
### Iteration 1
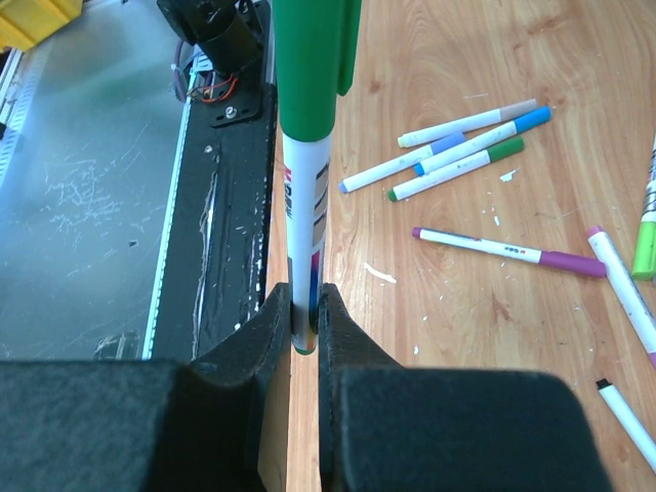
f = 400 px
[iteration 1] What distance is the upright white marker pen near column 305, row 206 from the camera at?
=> 0.091 m.
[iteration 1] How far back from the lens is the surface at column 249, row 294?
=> 0.386 m.

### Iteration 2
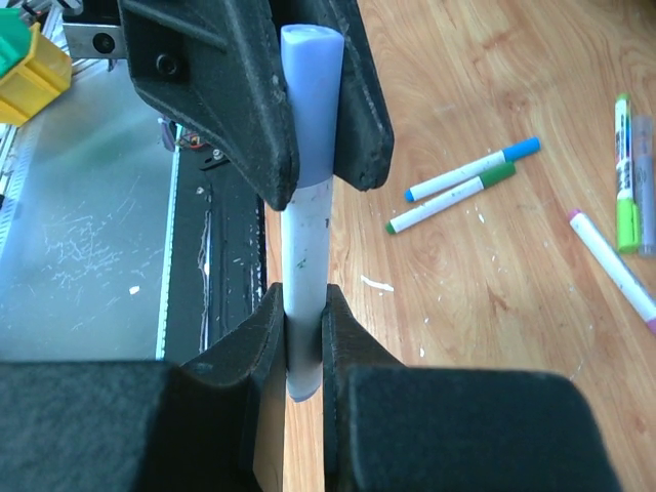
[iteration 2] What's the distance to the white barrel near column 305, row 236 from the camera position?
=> 0.098 m.
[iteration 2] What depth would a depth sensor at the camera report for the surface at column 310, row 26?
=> 0.078 m.
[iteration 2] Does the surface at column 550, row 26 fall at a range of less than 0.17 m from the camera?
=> No.
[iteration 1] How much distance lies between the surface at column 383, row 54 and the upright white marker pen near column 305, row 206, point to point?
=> 0.408 m.
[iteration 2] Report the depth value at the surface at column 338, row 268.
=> 0.378 m.
